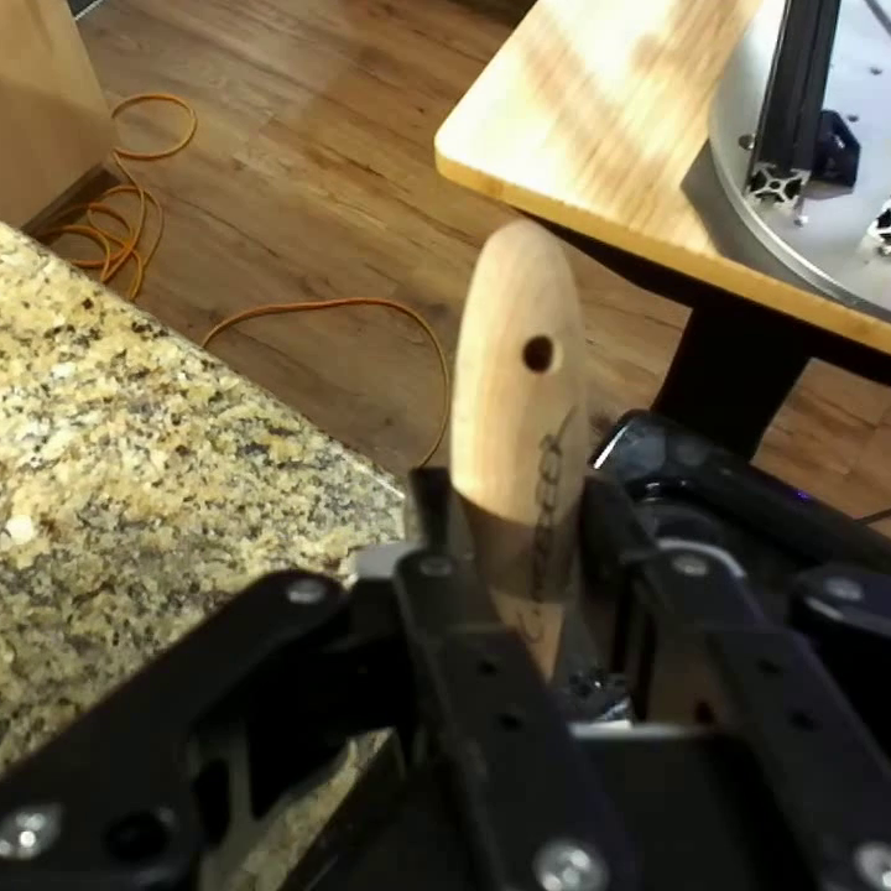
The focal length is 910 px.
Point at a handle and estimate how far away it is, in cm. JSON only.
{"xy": [521, 428], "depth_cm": 14.7}
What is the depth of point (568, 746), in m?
0.08
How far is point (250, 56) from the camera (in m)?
1.89
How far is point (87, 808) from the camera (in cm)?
8.4
